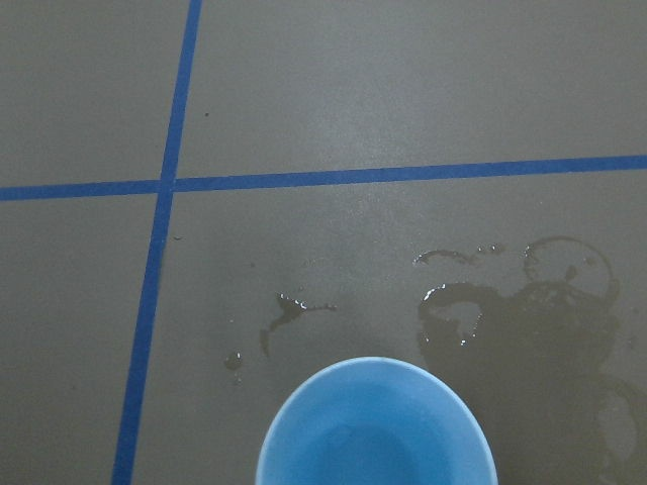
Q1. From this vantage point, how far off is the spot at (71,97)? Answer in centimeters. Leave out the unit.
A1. 33.1

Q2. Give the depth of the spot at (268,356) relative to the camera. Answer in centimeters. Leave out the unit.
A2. 24.5

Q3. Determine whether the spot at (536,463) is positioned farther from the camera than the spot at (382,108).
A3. No

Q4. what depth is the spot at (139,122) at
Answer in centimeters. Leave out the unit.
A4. 31.9

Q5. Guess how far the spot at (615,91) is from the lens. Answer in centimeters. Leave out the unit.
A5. 31.3

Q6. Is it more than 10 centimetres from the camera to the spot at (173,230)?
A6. Yes

